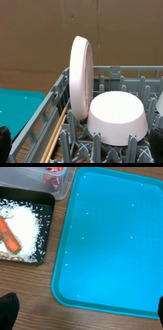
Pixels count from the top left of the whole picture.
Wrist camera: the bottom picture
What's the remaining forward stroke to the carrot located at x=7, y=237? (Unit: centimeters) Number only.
24.1
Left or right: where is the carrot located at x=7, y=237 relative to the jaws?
left
